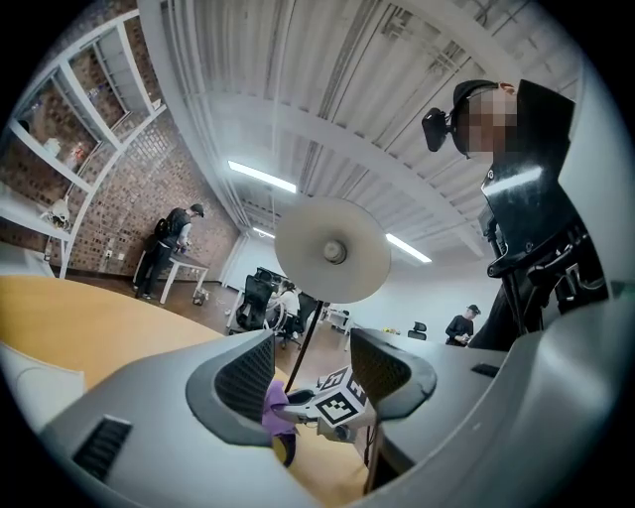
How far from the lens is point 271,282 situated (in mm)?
1847

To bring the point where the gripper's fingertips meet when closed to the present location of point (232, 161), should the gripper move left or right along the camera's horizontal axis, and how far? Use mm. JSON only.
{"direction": "left", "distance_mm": 1216}

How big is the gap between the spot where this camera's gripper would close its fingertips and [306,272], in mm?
96

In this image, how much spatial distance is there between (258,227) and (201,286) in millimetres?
2358

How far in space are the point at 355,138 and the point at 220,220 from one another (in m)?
3.877

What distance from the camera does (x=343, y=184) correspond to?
243.9 centimetres

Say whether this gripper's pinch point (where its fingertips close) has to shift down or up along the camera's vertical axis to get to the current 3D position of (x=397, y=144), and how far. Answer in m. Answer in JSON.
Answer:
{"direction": "up", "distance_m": 1.356}

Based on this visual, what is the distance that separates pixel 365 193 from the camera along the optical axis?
247.5 centimetres

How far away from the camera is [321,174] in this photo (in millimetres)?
2394

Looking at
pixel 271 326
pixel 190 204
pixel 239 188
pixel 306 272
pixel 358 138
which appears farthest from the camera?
pixel 239 188

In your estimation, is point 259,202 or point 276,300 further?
point 259,202

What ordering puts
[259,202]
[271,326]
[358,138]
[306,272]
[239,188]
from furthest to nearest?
[259,202] → [239,188] → [271,326] → [358,138] → [306,272]

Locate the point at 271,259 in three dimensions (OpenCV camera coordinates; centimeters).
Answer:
(-138.8, 26.5, 456.9)

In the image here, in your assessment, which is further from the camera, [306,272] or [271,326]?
[271,326]

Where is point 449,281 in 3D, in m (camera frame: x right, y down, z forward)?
(3.043, 0.688, 2.673)

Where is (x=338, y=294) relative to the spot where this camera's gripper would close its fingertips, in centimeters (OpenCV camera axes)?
(2.3, 0.4, 8.1)

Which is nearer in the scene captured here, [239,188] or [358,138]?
[358,138]

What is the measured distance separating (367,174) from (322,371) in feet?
10.072

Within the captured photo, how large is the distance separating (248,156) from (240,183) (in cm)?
92.1

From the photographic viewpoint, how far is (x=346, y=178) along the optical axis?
7.532 feet

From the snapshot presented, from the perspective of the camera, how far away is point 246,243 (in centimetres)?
454.5

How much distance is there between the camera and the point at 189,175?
1.991m

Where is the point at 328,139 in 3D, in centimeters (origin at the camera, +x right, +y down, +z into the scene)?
(15.5, -130.2, 149.6)

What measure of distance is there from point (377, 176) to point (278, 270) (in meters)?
3.736

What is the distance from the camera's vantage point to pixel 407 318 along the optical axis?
131.60 inches

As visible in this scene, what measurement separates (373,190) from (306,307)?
245.0cm

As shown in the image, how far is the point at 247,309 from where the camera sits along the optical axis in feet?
5.765
